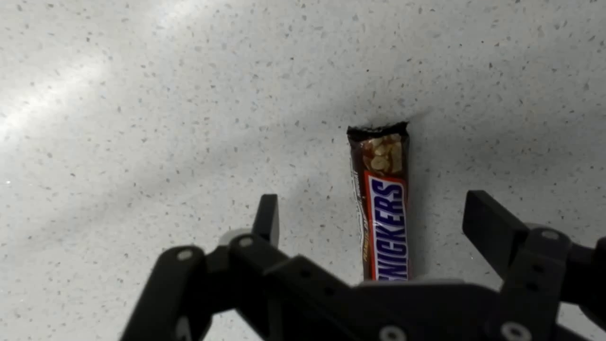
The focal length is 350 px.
(1) What's the z-distance of the spot at pixel x=86, y=163 from the camera? (in centimeters) Just the number.
Solution: 21.0
(2) Quick one: depth of the spot at pixel x=235, y=197? (in centimeters) Just the number.
Solution: 21.7
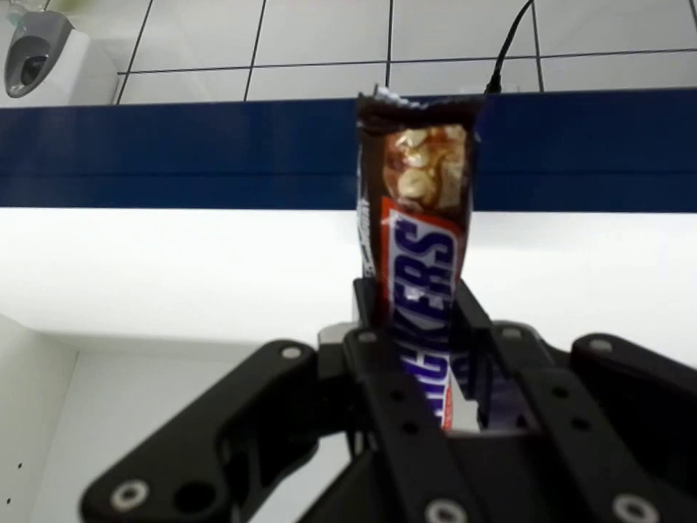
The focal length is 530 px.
(3) What's the z-distance of the spot at pixel x=351, y=109 from the camera? (in centimeters) Just the number.
Solution: 28.7
(4) Quick one: depth of the spot at pixel x=457, y=59? (in centimeters) Just the number.
Solution: 74.7
